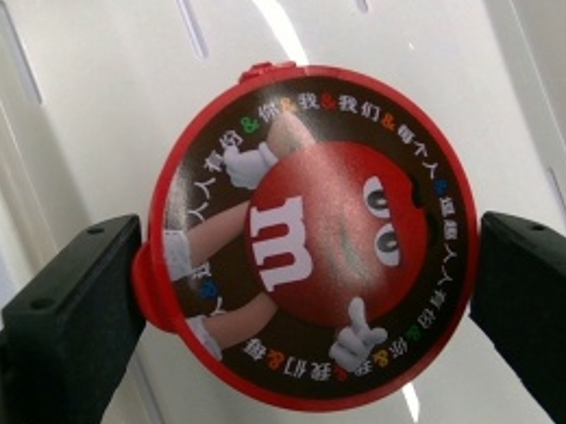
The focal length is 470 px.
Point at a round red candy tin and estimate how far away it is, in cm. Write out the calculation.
Position in the image: (303, 268)
Edge pixels: (225, 381), (402, 97)
Apparent span = √((402 - 225)² + (381 - 97)²) = 335 px
Real span ≈ 5.8 cm
Depth = focal length · real span / apparent span = 470 · 5.8 / 335 = 8.1 cm
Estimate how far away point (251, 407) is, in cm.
15.7
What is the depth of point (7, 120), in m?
0.143
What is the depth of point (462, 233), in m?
0.086
